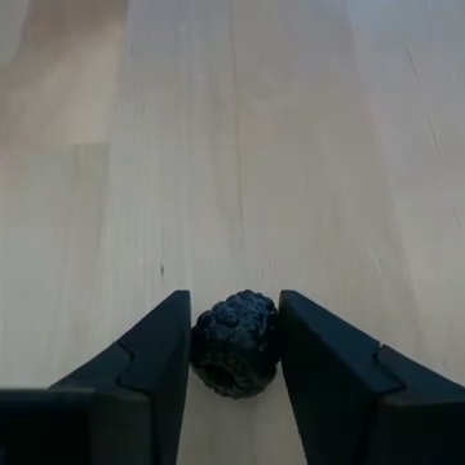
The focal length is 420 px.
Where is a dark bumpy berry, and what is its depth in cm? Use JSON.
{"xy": [234, 341], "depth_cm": 9.8}
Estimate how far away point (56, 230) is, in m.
0.136
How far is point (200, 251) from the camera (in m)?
0.127
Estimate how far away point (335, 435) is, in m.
0.071
